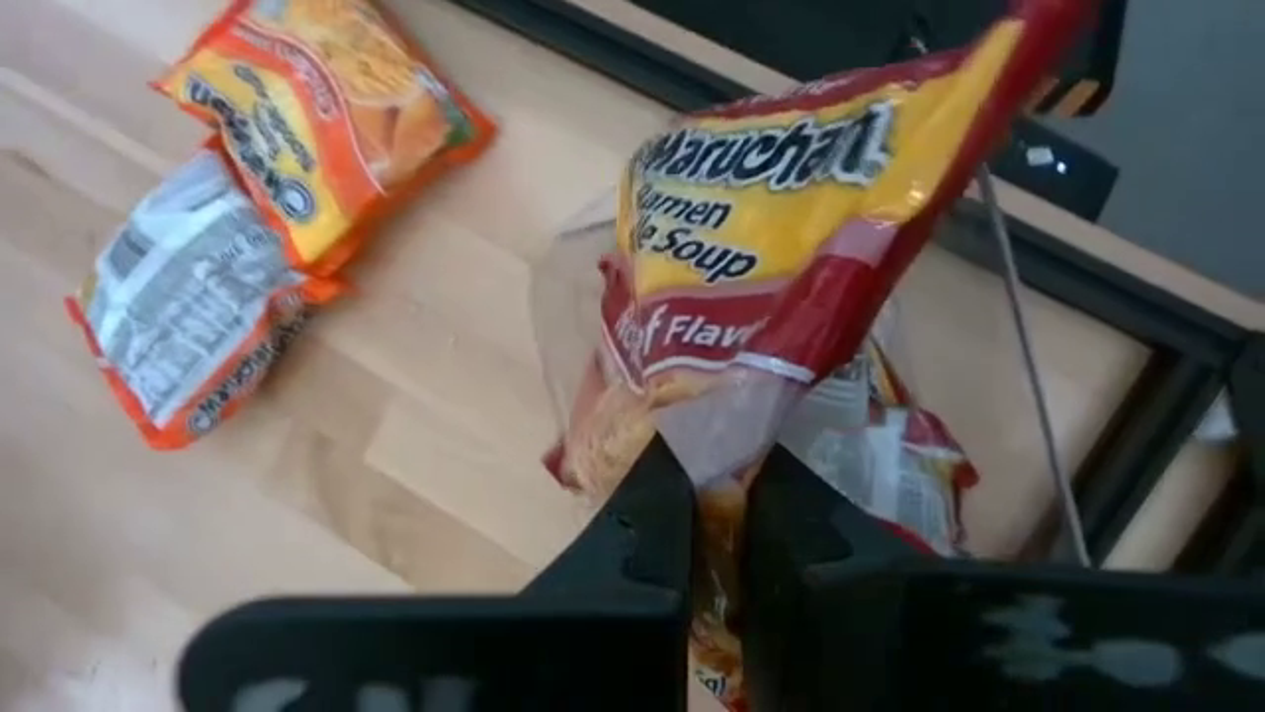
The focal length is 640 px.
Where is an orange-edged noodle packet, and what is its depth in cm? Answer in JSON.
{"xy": [337, 109], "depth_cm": 31.4}
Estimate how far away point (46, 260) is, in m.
0.40
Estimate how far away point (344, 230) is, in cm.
32.0
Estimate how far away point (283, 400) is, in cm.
36.4
